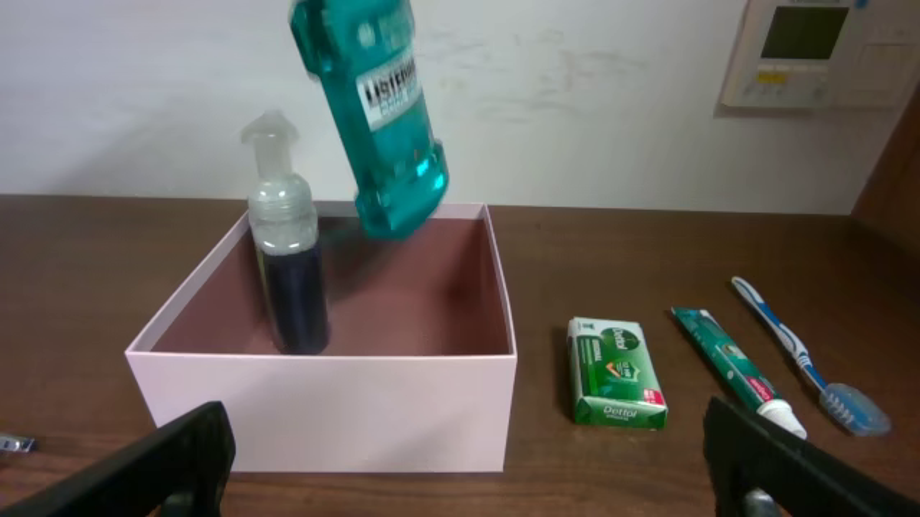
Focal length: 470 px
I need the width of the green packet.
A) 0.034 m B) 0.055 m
B
